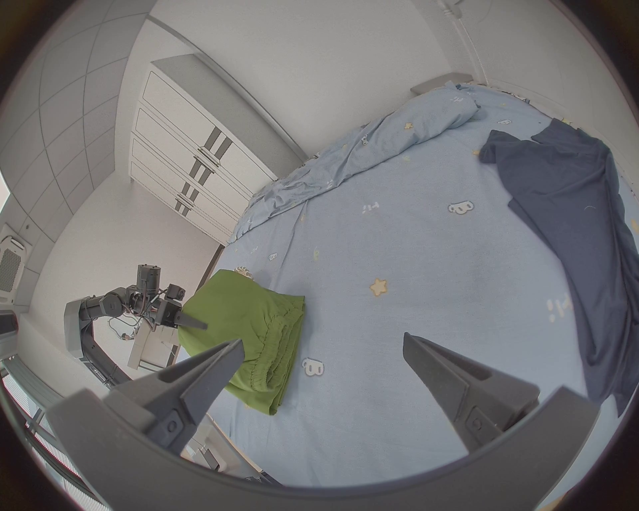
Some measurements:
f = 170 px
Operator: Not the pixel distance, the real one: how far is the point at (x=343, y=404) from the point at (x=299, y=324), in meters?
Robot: roughly 0.186 meters
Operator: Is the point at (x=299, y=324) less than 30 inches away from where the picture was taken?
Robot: yep
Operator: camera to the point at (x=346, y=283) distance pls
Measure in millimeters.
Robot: roughly 372 millimeters
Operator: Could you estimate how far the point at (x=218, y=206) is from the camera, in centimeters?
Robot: roughly 172.3 centimeters
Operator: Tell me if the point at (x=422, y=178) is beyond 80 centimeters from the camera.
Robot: nope
